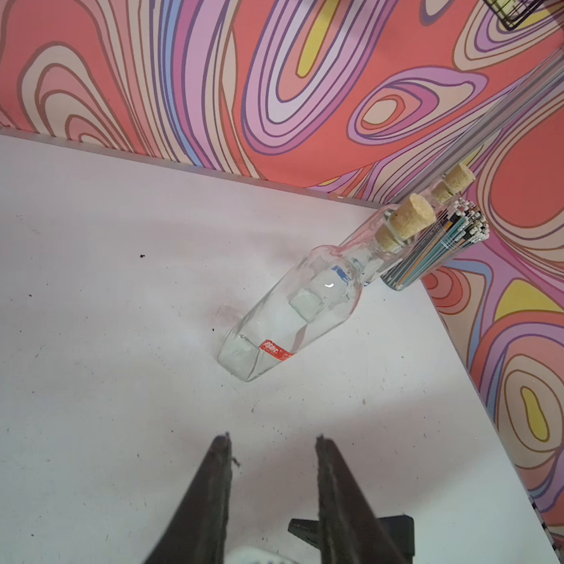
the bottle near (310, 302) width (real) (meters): 0.06
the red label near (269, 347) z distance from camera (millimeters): 312
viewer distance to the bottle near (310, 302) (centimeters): 26
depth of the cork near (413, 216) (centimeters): 20
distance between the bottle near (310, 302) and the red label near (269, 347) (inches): 3
